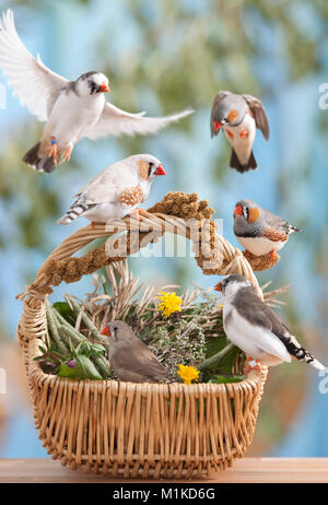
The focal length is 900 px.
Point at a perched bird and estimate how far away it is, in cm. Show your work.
Position in the image: (258, 326)
Edge pixels: (218, 284), (319, 370)
Apparent size = √((319 − 218)² + (370 − 284)²) = 133 px
Actual size ≈ 11.0 cm
Depth = focal length × actual size / apparent size = 900 × 11.0 / 133 = 74.4 cm
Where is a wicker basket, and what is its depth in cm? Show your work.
Position in the image: (136, 407)
Edge pixels: (22, 319), (232, 464)
Apparent size = √((232 − 22)² + (464 − 319)²) = 255 px
Actual size ≈ 20.7 cm
Depth = focal length × actual size / apparent size = 900 × 20.7 / 255 = 73.1 cm
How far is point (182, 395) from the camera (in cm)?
72.5
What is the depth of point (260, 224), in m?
0.84
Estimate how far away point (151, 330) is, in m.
0.89
